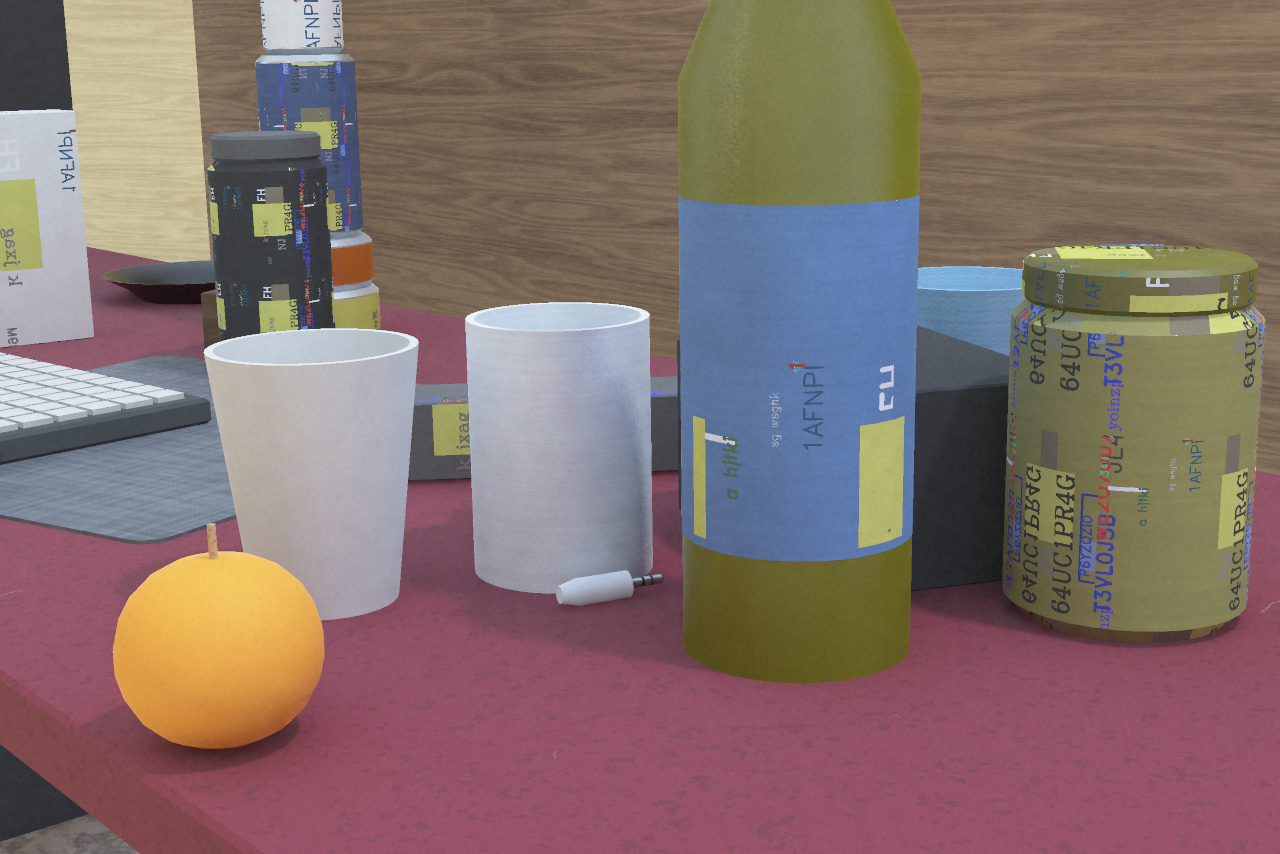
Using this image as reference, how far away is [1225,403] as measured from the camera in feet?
1.81

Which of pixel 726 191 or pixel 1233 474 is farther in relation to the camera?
pixel 1233 474

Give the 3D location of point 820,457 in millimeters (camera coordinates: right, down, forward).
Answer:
(55, 9, 522)

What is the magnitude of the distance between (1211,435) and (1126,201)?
0.49m

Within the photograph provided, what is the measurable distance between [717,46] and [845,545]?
157 millimetres

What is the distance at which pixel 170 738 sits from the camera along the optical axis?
0.48m

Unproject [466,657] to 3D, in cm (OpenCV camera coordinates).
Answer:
(-5.7, 7.6, 56.6)

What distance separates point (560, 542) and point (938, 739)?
181 millimetres

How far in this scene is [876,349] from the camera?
52.1cm

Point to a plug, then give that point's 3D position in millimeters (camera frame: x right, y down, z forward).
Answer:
[602, 587], at (-13, 58, 614)

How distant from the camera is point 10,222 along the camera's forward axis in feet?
3.79

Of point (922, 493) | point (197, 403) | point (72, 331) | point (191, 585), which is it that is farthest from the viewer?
point (72, 331)

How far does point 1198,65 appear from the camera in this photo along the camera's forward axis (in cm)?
95.9

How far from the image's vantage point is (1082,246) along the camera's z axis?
1.988 feet

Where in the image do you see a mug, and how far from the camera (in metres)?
(559, 442), 0.617 metres

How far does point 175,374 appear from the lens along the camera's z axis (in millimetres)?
1054

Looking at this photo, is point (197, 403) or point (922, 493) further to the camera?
point (197, 403)

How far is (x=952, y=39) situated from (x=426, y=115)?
1.979 feet

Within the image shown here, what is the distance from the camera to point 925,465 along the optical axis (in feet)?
2.02
